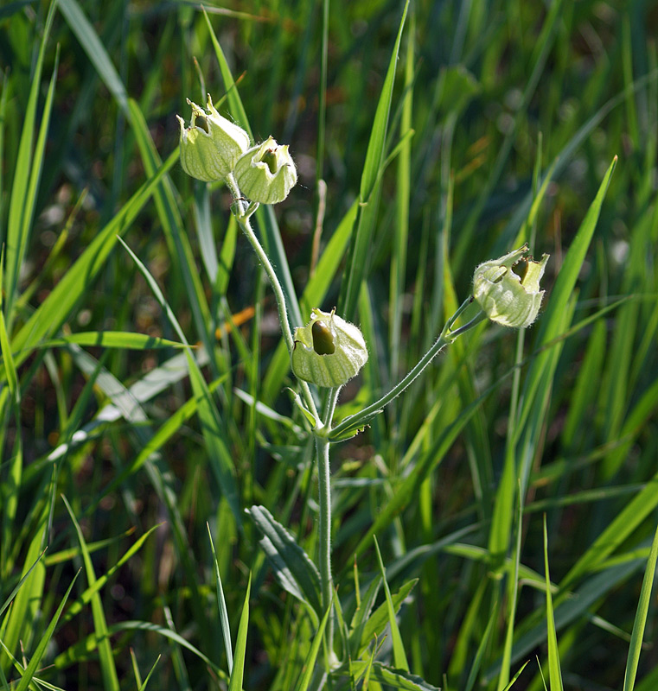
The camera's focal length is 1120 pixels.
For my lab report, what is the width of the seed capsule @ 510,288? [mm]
16 millimeters
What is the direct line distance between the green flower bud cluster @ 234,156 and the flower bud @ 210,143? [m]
0.007 meters
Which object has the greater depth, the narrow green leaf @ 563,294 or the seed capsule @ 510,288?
the narrow green leaf
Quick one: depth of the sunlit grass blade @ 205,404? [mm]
281 millimeters
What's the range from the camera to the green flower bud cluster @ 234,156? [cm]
23.9 centimeters
